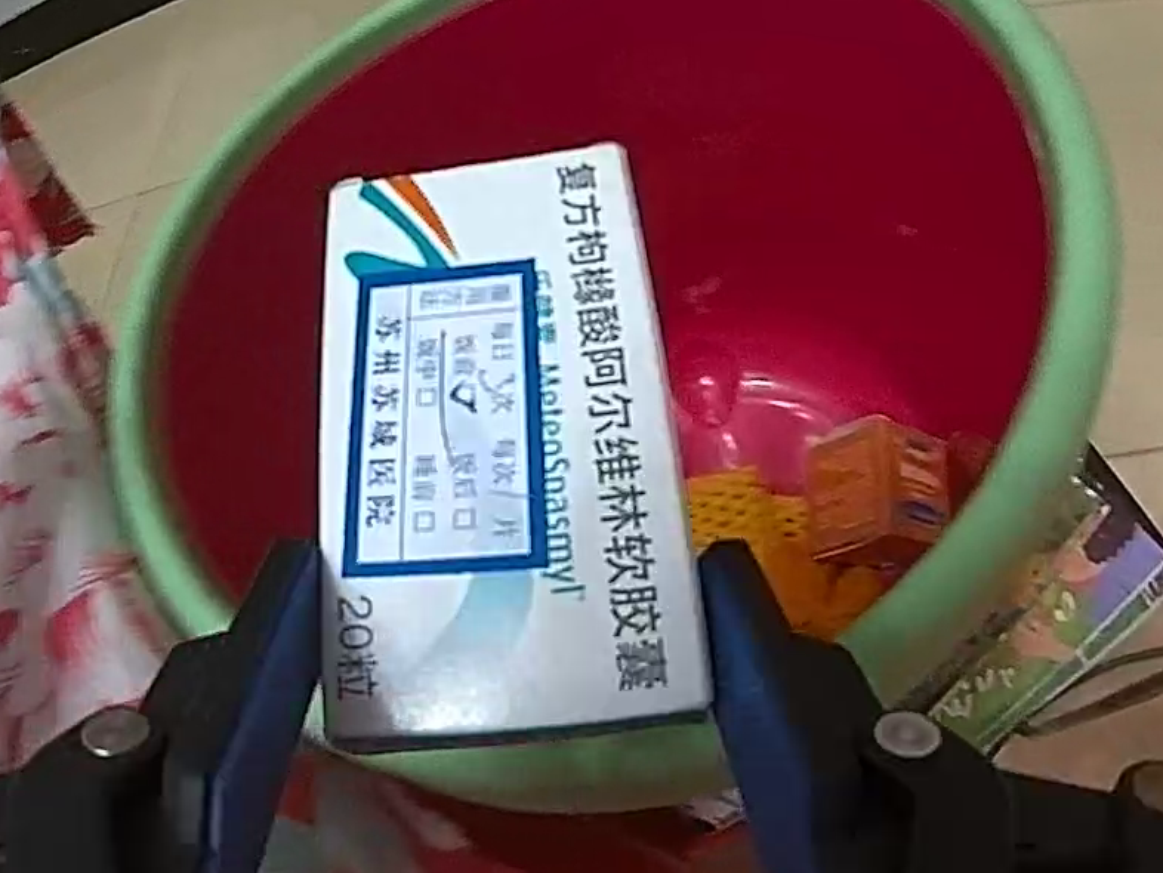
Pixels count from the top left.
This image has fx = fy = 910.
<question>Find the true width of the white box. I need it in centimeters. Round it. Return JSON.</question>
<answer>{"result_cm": 5}</answer>
